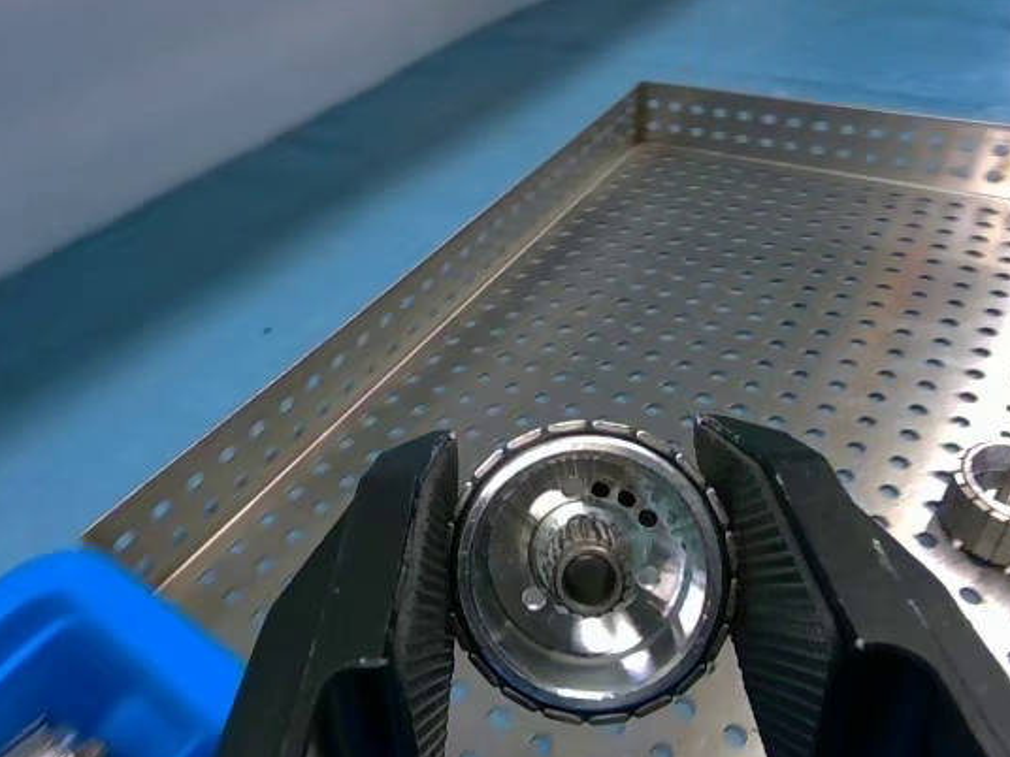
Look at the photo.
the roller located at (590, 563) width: 1.2 in
